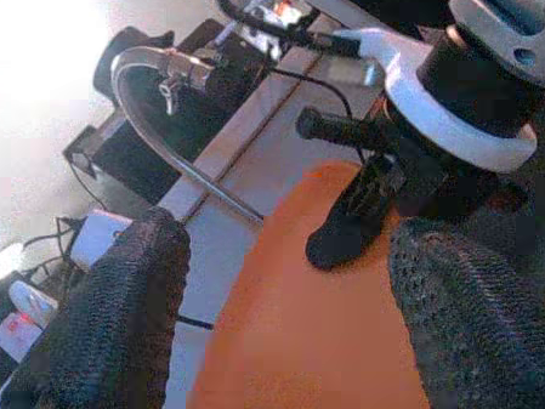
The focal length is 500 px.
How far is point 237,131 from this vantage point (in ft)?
2.164

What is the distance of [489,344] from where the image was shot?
6.7 centimetres

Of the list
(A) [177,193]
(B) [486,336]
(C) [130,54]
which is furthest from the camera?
(A) [177,193]

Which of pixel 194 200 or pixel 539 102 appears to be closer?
pixel 539 102

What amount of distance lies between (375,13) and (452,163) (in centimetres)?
47.1

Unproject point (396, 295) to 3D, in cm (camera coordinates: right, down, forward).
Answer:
(2.4, 1.7, 9.5)

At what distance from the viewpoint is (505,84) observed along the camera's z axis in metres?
0.185

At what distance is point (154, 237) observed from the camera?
0.279 ft

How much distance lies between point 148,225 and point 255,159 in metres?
0.586

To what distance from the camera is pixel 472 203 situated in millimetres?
220

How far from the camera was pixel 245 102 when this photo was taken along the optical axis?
0.677 m

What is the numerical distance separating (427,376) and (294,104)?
2.112ft

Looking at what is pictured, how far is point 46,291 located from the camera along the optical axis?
585 millimetres

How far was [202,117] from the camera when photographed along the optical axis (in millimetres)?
683

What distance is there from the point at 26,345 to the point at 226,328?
350 millimetres

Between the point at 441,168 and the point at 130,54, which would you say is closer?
the point at 441,168

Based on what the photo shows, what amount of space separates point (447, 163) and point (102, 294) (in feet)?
0.545

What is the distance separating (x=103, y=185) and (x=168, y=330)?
0.762 meters

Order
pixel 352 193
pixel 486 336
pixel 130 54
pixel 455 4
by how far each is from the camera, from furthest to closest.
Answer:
pixel 130 54 → pixel 352 193 → pixel 455 4 → pixel 486 336

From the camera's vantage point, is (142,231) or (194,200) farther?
(194,200)

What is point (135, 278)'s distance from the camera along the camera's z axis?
73 mm

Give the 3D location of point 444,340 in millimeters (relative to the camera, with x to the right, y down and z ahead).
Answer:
(27, 22, 79)

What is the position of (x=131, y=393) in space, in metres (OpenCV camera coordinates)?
(-0.019, 0.025, 0.064)
